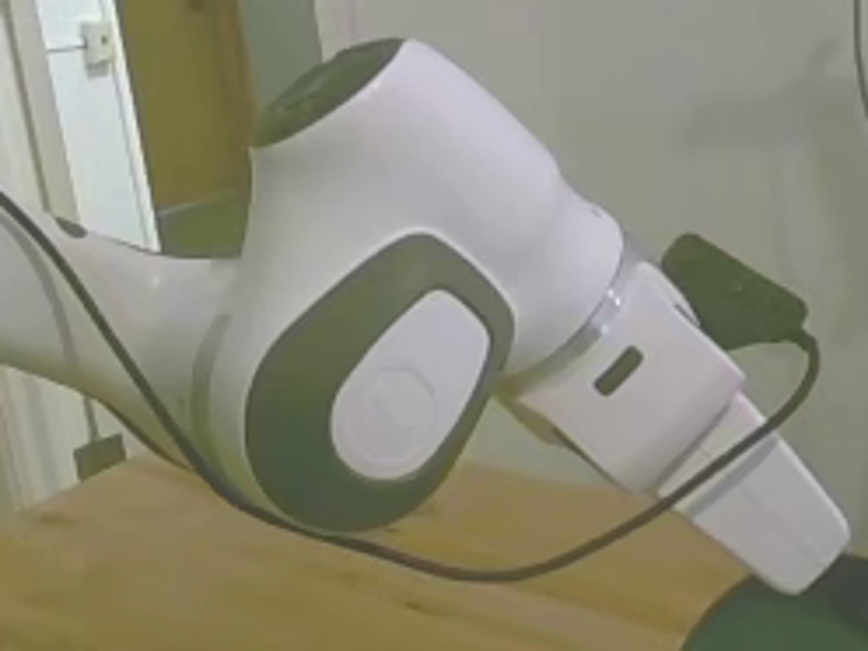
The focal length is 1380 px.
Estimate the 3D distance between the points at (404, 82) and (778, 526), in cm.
21.4
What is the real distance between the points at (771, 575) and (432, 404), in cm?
14.8
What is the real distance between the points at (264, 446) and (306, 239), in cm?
7.3
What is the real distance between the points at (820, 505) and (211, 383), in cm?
22.9
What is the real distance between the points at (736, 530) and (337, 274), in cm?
17.5
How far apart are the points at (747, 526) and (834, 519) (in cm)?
3.5
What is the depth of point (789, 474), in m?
0.507
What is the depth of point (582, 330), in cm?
52.6
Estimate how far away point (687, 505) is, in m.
0.505
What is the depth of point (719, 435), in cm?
50.8
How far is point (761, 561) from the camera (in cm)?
51.2
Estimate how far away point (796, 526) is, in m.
0.512
